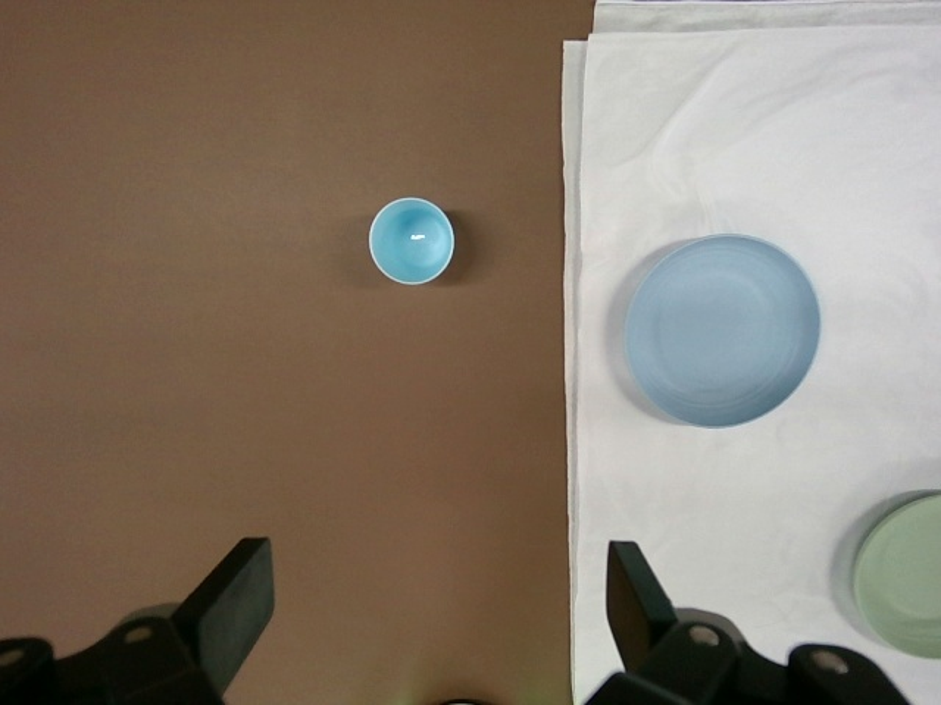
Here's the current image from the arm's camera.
Prompt: Where along the depth axis is the cup, counting from the camera? Report lengths in m. Format: JSON
Response: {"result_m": 0.581}

Prompt: What's the minimum gripper opening that fits around the blue plate? Report lengths in m. Format: JSON
Response: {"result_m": 0.199}

Prompt: How far does the camera sit from the blue plate? Report lengths in m. Format: JSON
Response: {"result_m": 0.585}

Prompt: Give the 3D distance separating the blue plate at (722, 331) and the cup at (412, 241). Report lengths in m. Format: JSON
Response: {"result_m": 0.332}

